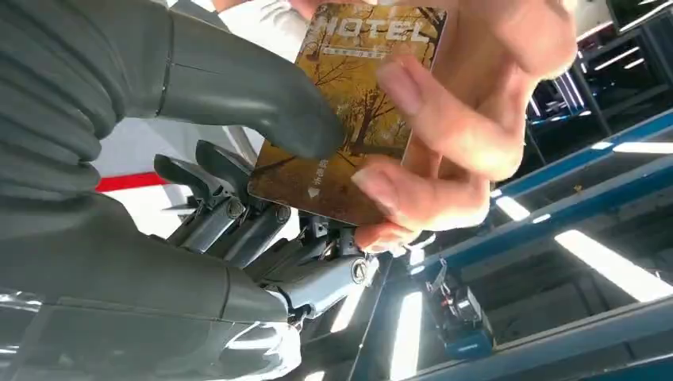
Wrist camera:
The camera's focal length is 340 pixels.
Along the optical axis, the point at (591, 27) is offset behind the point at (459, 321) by 0.45 meters.
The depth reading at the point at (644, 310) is 1.86 meters.
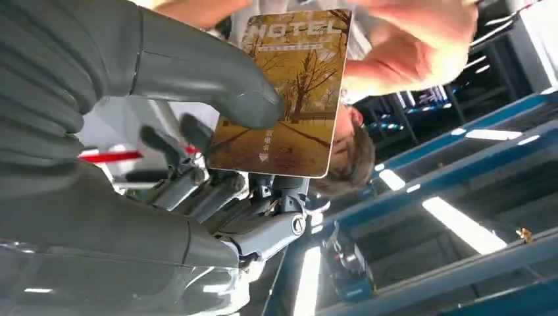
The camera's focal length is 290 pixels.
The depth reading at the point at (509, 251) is 2.02 meters.
